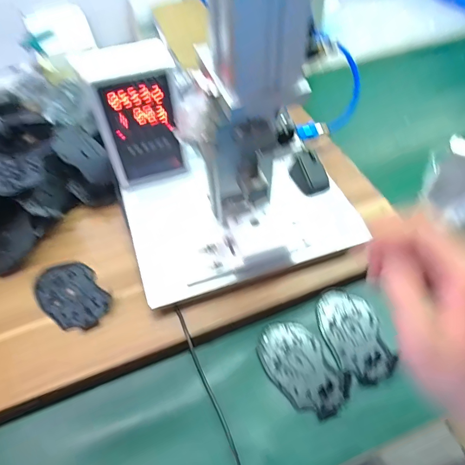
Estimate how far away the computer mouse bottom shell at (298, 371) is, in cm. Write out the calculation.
Endpoints: (263, 329), (337, 413)
Real size ≈ 13.2 cm
Size in the image = √((337 − 263)² + (413 − 329)²) = 112 px
Focal length ≈ 380 px
Distance = focal length × real size / size in the image = 380 × 13.2 / 112 = 44.8 cm
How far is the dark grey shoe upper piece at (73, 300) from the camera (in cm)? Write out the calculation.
Endpoints: (49, 267), (92, 327)
Real size ≈ 9.6 cm
Size in the image = √((92 − 49)² + (327 − 267)²) = 74 px
Distance = focal length × real size / size in the image = 380 × 9.6 / 74 = 49.3 cm
